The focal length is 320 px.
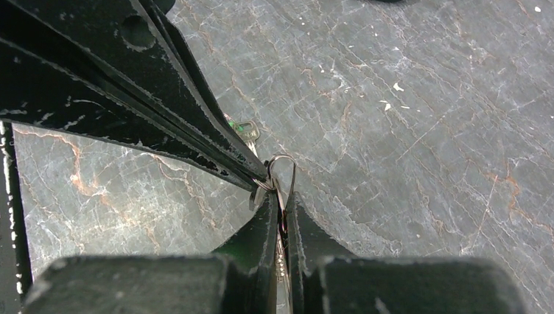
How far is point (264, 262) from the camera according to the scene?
7.0cm

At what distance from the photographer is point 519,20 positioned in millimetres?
343

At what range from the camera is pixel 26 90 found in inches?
2.93

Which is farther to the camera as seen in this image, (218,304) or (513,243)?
(513,243)

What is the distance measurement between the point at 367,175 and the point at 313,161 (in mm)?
49

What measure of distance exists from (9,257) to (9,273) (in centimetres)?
1.3

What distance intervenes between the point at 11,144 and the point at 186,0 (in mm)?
214

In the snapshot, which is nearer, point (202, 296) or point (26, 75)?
point (202, 296)

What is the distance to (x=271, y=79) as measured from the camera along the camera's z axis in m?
0.31

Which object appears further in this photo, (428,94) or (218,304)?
(428,94)

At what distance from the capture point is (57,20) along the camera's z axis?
69mm

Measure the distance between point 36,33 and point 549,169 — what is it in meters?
0.38

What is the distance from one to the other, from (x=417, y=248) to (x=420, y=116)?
0.12 metres

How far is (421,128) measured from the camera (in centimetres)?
29.6

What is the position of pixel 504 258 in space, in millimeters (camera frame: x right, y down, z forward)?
(191, 85, 257)

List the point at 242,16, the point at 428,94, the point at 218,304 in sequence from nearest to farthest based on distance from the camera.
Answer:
the point at 218,304 < the point at 428,94 < the point at 242,16

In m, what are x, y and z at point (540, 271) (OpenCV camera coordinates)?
(0.219, 0.095, 0.254)

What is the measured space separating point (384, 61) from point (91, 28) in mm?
297

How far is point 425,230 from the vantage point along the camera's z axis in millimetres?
264

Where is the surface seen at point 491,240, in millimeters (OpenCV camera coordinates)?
(183, 71, 262)

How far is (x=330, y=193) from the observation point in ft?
0.90

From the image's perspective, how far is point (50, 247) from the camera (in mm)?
255

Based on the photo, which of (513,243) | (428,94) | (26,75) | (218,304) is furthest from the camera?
(428,94)
